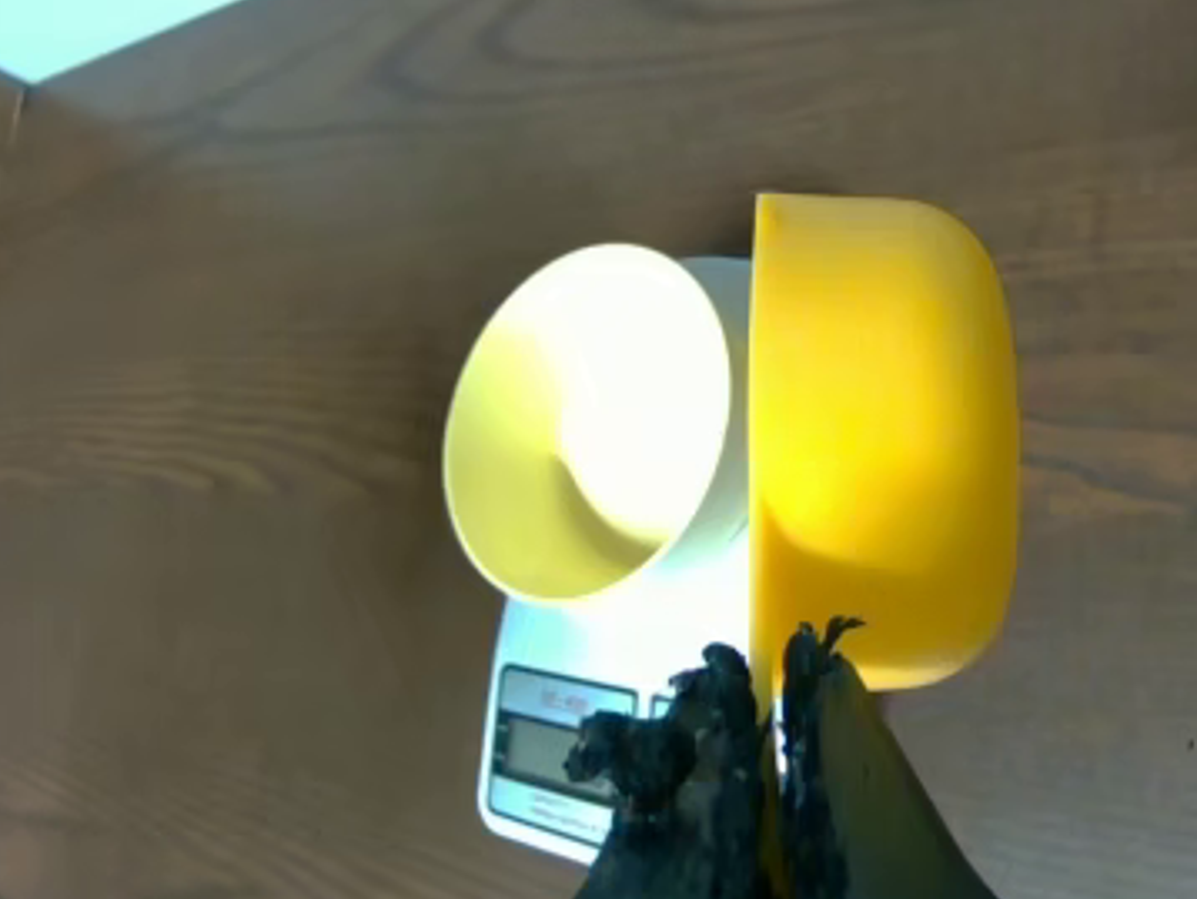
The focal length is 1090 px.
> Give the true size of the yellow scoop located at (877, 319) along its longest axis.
2.1 in.
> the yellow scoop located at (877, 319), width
1.1 in.
